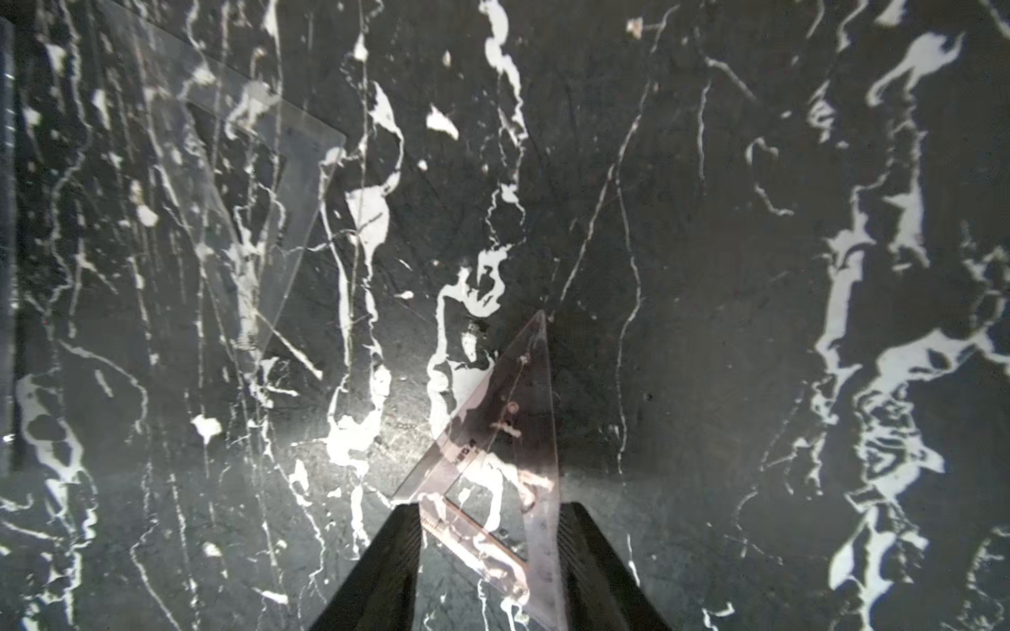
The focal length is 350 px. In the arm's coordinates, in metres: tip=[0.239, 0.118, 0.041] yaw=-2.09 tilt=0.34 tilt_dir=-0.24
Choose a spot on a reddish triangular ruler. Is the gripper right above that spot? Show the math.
Reddish triangular ruler: at (506, 413)
Where the gripper would land: (513, 458)
Error right in the image ~ -0.002 m
Error up in the image ~ 0.016 m
Image right, in the arm's axes = (cos(yaw), sin(yaw)) = (cos(-2.09), sin(-2.09)) = (-0.496, -0.868)
Image up, in the arm's axes = (-sin(yaw), cos(yaw)) = (0.868, -0.496)
Move = error right * image right + error up * image up = -0.002 * (-0.496, -0.868) + 0.016 * (0.868, -0.496) = (0.015, -0.006) m
New position = tip + move = (0.239, 0.118) + (0.015, -0.006) = (0.254, 0.112) m
Length of the move = sqrt(0.015**2 + (-0.006)**2) = 0.016 m
Lined up (within 0.02 m)? 0.016 < 0.02, so yes
